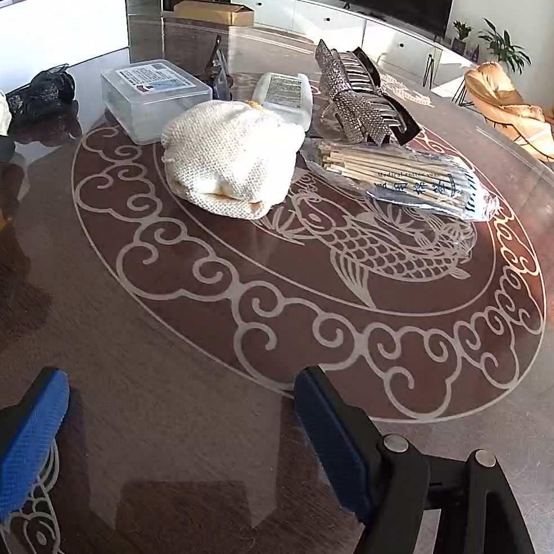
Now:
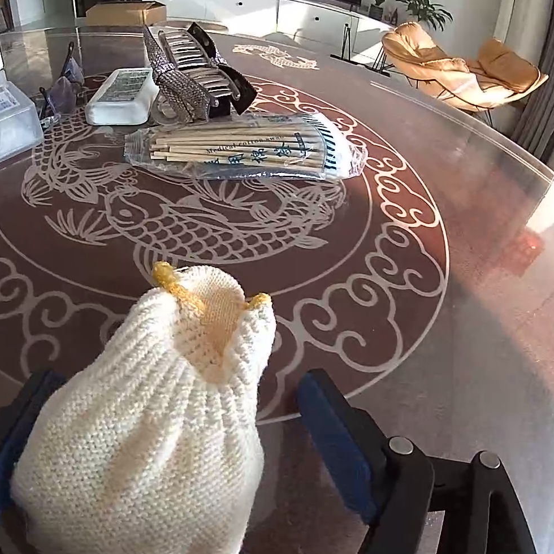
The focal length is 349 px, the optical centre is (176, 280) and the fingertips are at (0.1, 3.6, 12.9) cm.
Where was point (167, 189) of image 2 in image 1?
[344, 201]
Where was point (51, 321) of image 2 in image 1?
[263, 311]
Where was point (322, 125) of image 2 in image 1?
[465, 170]
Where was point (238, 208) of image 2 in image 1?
[405, 232]
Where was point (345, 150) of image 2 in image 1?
[481, 196]
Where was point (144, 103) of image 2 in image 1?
[308, 113]
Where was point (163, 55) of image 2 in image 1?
[341, 74]
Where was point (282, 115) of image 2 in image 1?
[430, 153]
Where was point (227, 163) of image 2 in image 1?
[392, 189]
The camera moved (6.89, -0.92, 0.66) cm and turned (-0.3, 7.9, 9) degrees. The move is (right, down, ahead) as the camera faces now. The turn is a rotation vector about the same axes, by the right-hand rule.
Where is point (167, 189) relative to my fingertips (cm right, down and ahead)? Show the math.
Same point in image 1: (344, 201)
Lens distortion: too large to triangulate
Depth by eye ≈ 18.6 cm
Right of the camera ≈ -0.5 cm
Down from the camera ≈ -5.0 cm
Offset = (right, down, depth) − fingertips = (-0.5, -5.0, 18.6) − (0.1, 3.6, 12.9) = (-0.6, -8.6, 5.7) cm
Would the fingertips close on that exact spot? no
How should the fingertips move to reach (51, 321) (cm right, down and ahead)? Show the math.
Same point in image 1: (263, 311)
Lens distortion: small
Corrected for the turn = (263, 311) rotated by (0.3, -7.9, -9) degrees = (217, 298)
Parallax in x = 217 − 51 = 166 px
Pixels from centre = 217 − 176 = 41 px
Depth = (focal length × move right − pixels from centre × move ahead) / parallax = (349 × 6.89 − 41 × 0.66) / 166 = (2404.61 − 27.06) / 166 = 2377.55 / 166 = 14.3 cm
Right of the camera ≈ -5.4 cm
Down from the camera ≈ 1.8 cm
Offset = (right, down, depth) − fingertips = (-5.4, 1.8, 14.3) − (0.1, 3.6, 12.9) = (-5.5, -1.8, 1.4) cm
Would the fingertips close on that exact spot? no
